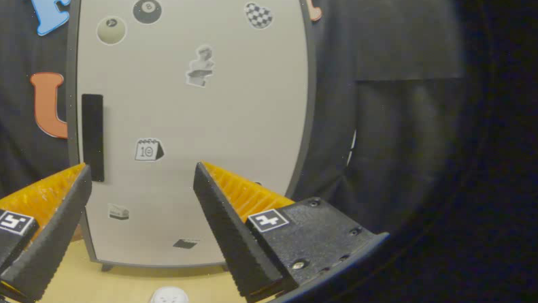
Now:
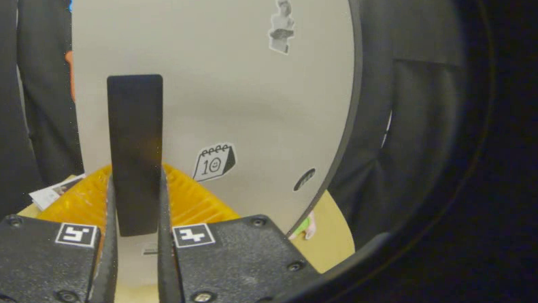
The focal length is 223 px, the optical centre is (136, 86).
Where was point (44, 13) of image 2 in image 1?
[12, 33]
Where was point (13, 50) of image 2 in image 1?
out of view
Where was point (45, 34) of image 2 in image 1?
[12, 53]
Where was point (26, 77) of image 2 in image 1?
out of view
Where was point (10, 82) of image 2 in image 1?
out of view
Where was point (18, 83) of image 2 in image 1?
out of view
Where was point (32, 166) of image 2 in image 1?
out of view
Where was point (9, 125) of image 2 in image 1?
out of view
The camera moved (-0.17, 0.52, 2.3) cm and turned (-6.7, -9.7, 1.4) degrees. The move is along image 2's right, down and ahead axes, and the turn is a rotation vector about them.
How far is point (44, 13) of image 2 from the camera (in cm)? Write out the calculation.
In image 1: (12, 33)
Lens distortion: too large to triangulate
Estimated depth ≈ 91.7 cm
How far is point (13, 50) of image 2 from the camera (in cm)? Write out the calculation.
In image 1: out of view, so can't triangulate
Estimated depth ≈ 89.6 cm
